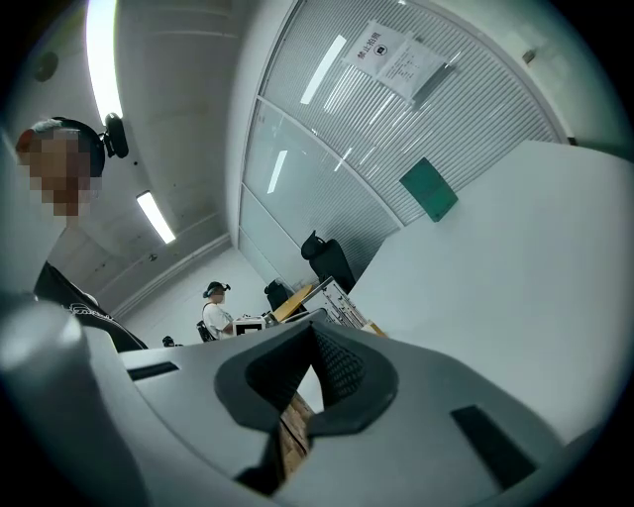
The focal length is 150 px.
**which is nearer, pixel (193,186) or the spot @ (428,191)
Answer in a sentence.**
Looking at pixel (193,186) and the spot @ (428,191), the camera sits closer to the spot @ (428,191).

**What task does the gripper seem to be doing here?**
Unclear; no obvious task is visible

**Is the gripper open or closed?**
It looks at least partly open

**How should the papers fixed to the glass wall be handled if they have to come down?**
Peel them off gently to avoid tearing

